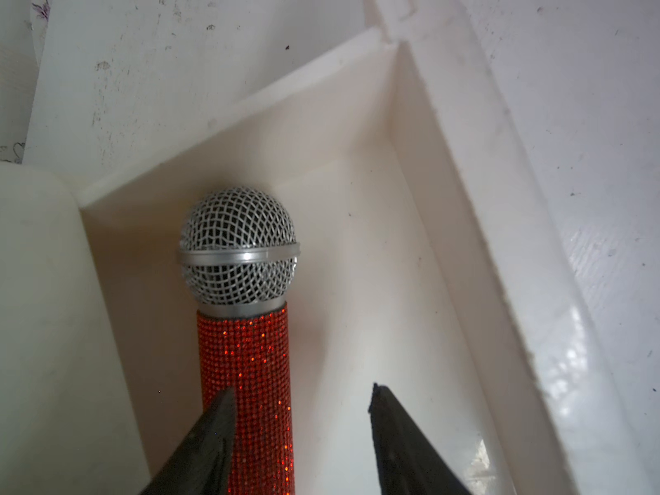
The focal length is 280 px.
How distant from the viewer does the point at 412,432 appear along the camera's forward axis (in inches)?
2.89

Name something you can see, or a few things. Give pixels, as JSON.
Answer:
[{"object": "drawer", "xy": [428, 240]}, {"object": "microphone", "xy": [245, 364]}]

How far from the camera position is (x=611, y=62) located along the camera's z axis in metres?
0.18

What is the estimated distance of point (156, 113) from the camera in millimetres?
250

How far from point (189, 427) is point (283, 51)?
27.3 centimetres

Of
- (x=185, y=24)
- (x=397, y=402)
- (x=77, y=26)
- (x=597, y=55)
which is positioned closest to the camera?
(x=397, y=402)

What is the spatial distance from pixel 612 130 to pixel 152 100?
354 millimetres

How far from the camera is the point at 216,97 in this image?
9.28 inches

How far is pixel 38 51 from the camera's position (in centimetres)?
29.4

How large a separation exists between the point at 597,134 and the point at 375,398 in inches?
8.15

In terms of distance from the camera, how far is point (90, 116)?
268 mm

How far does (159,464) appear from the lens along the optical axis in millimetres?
181

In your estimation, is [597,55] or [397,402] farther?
[597,55]

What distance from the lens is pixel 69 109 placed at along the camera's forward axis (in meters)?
0.27

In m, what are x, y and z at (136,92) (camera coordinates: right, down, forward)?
(-0.190, -0.143, 0.254)

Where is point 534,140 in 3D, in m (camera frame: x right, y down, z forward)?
(0.131, -0.065, 0.192)

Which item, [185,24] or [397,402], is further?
[185,24]

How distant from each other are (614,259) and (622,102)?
0.09m
